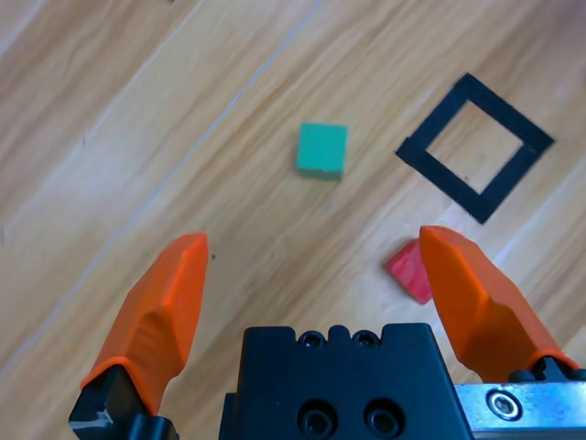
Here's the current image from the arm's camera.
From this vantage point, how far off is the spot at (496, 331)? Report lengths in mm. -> ~95mm
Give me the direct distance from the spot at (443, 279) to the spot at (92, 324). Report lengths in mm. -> ~360mm
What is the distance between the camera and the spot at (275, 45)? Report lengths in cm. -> ~36.0cm
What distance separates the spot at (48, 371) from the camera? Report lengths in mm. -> ~363mm
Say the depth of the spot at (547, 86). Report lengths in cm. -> ~32.7cm
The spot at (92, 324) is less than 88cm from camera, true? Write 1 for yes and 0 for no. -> 1
